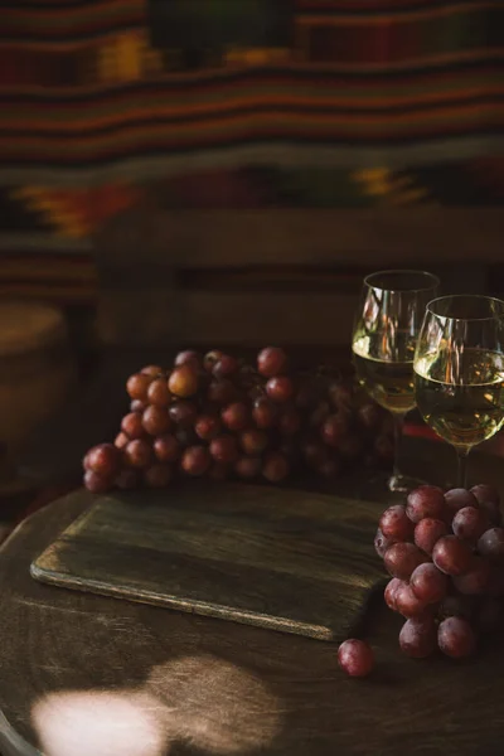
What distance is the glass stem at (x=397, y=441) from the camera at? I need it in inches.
about 55.5 in
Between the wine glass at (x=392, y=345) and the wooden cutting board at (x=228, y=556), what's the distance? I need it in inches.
about 9.8 in
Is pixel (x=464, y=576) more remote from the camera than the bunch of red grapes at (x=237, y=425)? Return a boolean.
false
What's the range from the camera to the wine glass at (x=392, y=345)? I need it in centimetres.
about 137.5 cm
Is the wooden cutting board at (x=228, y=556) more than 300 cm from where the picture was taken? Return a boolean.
false
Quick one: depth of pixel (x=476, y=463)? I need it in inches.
about 57.9 in
